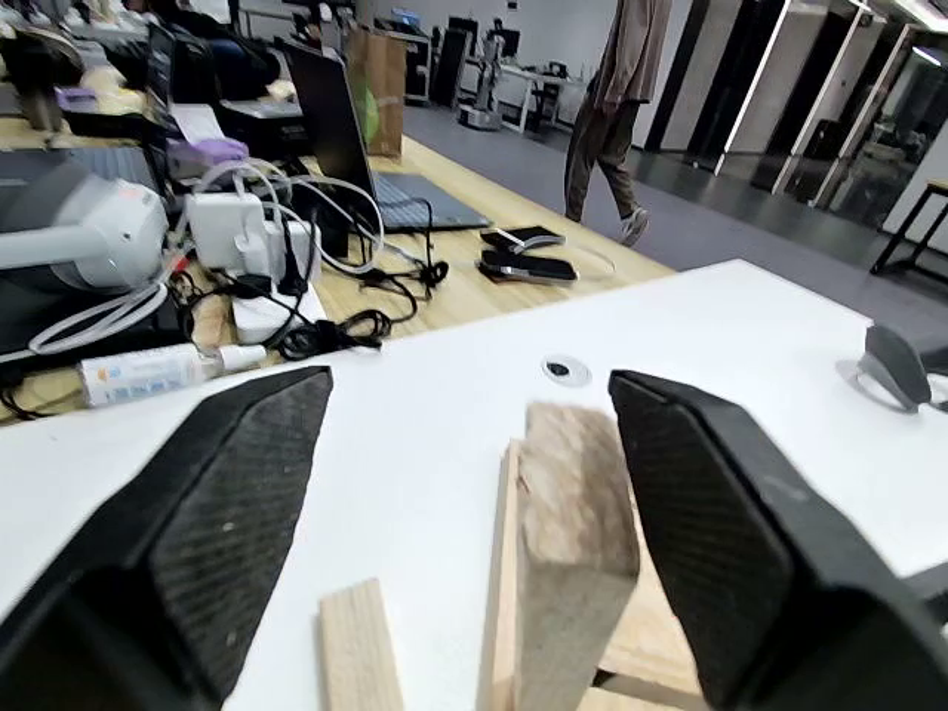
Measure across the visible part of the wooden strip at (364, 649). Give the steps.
Real span: about 3.4 cm
Edges: (321, 658), (389, 644)
Apparent span = sqrt((389 - 321)^2 + (658 - 644)^2) = 69 px
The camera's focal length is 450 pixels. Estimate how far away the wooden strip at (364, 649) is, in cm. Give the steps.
Distance from the camera = focal length * real span / apparent span = 450 * 3.4 / 69 = 22.2 cm
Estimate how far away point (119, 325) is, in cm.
40.5
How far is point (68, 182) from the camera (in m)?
0.409
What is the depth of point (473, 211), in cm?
94.0
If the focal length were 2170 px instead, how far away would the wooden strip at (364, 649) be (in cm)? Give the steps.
Distance from the camera = focal length * real span / apparent span = 2170 * 3.4 / 69 = 106.9 cm
